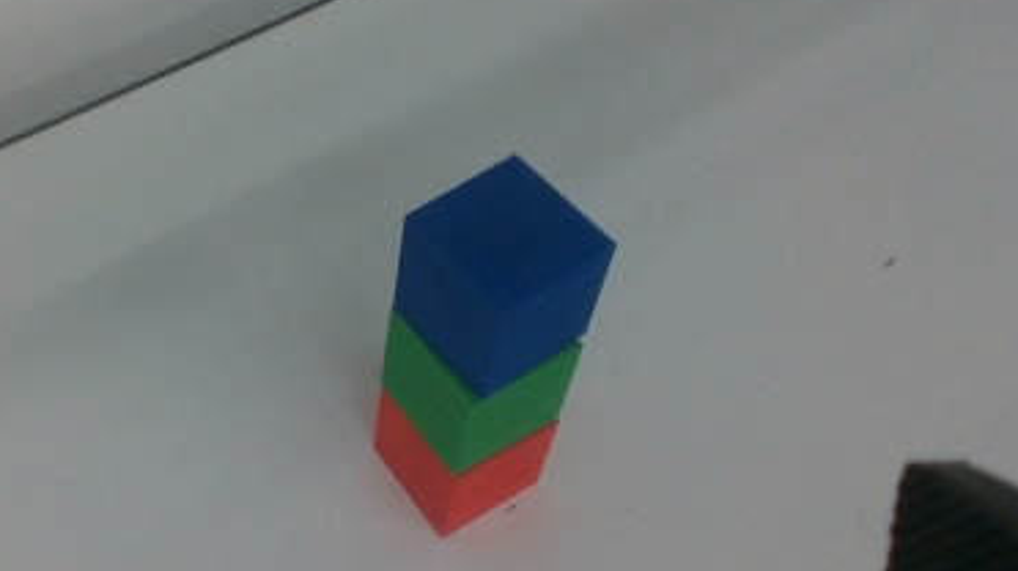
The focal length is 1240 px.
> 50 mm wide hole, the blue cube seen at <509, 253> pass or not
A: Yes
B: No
B: No
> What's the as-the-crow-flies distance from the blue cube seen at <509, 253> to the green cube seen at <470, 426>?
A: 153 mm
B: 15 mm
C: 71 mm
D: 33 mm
C: 71 mm
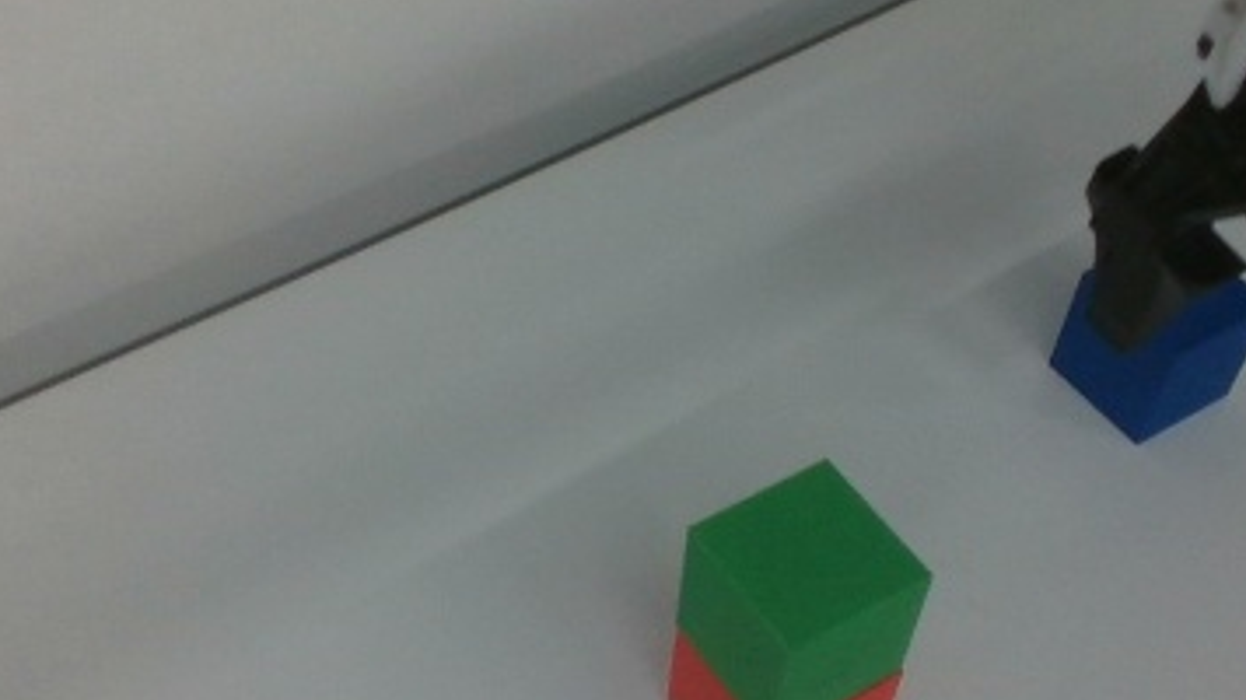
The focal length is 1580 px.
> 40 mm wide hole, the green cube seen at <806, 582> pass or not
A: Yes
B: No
B: No
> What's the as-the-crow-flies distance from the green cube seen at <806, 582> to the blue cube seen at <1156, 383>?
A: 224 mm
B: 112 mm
A: 224 mm
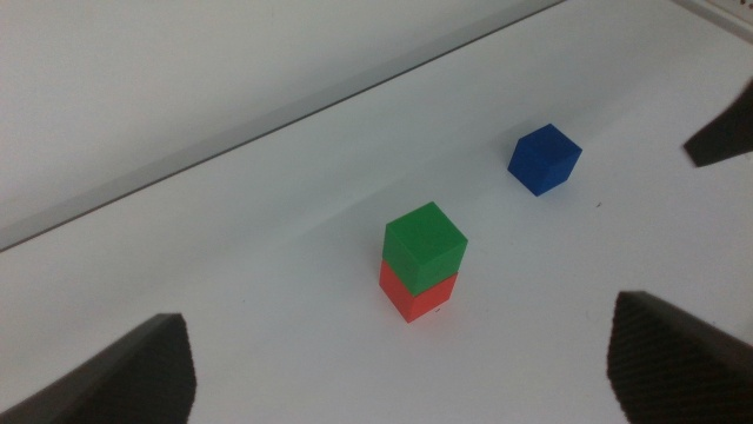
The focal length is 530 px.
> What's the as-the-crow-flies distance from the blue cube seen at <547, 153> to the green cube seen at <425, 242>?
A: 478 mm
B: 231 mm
B: 231 mm
